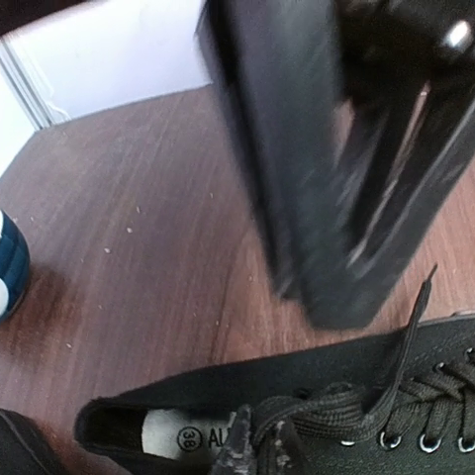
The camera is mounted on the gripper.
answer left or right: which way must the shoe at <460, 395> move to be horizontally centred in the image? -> left
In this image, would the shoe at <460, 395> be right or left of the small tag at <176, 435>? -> right
